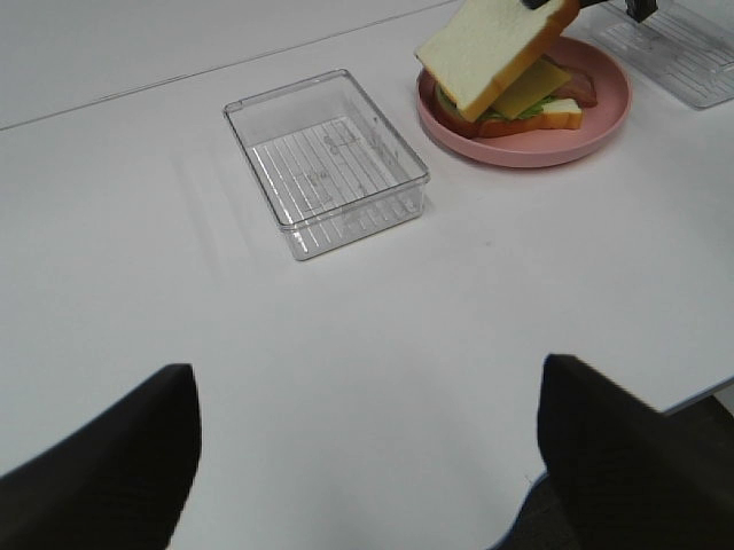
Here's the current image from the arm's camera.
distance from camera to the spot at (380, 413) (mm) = 382
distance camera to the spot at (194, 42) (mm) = 738
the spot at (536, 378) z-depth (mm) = 391
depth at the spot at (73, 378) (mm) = 419
